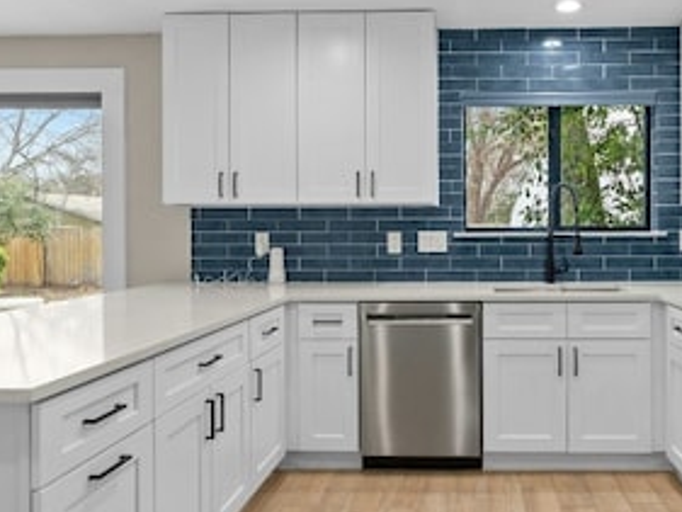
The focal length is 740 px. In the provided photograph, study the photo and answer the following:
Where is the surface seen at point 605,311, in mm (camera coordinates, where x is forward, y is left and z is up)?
(3447, -1293, -273)

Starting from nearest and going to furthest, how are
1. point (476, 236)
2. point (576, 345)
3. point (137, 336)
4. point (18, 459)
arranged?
point (18, 459) → point (137, 336) → point (576, 345) → point (476, 236)

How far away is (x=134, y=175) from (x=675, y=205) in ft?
10.3

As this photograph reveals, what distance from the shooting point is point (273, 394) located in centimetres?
351

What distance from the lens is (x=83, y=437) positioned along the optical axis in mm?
1829

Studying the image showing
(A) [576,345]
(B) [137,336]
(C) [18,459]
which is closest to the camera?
(C) [18,459]

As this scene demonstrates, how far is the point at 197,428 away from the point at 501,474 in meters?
1.68

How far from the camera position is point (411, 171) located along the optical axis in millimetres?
3892

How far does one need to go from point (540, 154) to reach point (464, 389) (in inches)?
57.2

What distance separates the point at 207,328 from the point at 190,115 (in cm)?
184

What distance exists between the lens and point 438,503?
3238mm

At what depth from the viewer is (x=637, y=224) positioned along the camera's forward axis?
13.2 ft

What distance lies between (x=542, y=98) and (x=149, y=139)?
230 cm

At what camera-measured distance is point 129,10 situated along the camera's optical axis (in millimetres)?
4031

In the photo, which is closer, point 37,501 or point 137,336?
point 37,501

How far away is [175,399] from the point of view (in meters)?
2.38

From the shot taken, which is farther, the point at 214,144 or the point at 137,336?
the point at 214,144

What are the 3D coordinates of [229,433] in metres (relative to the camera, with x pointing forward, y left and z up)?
(2.90, 0.40, -0.66)

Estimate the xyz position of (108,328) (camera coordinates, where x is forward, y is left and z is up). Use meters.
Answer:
(2.46, 0.71, -0.22)

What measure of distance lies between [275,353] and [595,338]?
5.03 ft

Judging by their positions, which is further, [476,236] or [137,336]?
[476,236]

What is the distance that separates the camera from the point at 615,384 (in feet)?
11.3

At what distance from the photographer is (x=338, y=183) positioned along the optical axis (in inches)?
156
